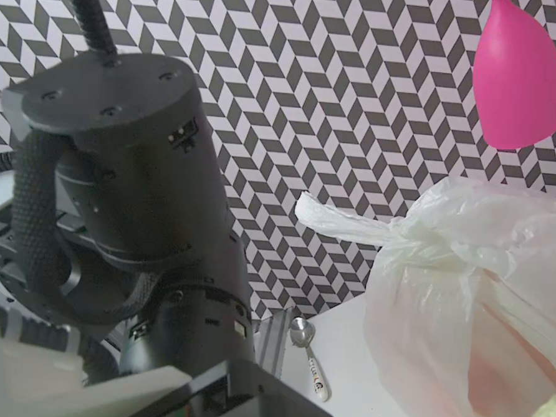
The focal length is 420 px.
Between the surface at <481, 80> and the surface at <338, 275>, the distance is 36.5 cm.
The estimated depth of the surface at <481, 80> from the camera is 40.4 cm.
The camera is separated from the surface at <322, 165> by 60.9 cm.
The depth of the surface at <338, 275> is 67.9 cm.
